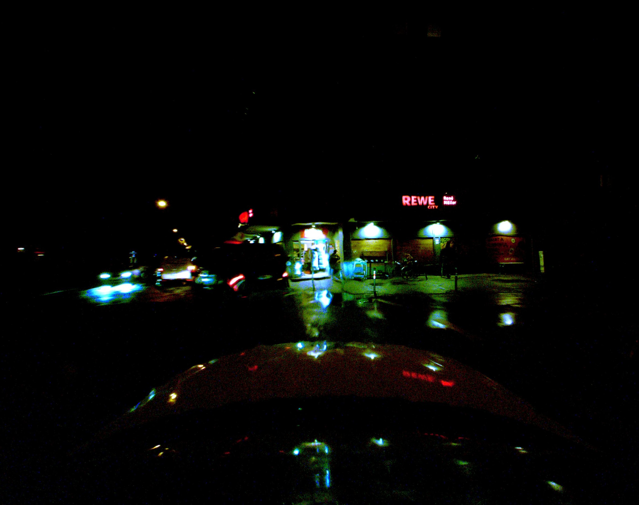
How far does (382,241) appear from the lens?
15.0m

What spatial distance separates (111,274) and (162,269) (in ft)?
23.5

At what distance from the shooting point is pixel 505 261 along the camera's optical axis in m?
15.6

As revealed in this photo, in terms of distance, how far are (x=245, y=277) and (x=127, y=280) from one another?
1778 centimetres

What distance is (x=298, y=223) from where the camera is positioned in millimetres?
15412

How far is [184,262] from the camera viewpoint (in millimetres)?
15273

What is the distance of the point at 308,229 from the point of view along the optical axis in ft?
51.5

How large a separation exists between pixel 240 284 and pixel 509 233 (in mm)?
17127

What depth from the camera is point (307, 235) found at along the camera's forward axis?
15.7 m

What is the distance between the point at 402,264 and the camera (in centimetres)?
1345

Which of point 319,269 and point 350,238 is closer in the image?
point 350,238

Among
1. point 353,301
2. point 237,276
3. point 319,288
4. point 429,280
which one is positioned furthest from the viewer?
point 353,301

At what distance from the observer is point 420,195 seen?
15.4 meters

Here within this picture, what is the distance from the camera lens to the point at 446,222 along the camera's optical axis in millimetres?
15354

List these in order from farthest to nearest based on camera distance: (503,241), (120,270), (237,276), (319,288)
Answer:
(120,270) → (503,241) → (319,288) → (237,276)

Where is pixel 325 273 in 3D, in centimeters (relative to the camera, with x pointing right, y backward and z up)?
(7, -1715, -155)

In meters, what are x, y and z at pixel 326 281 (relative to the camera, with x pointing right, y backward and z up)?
(0.15, -13.05, -1.67)

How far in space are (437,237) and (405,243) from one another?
6.93ft

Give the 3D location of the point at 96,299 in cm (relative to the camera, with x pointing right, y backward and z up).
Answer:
(-916, -961, -193)

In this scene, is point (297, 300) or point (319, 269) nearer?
point (297, 300)

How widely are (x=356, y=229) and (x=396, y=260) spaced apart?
316cm

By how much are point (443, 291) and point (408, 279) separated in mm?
4087
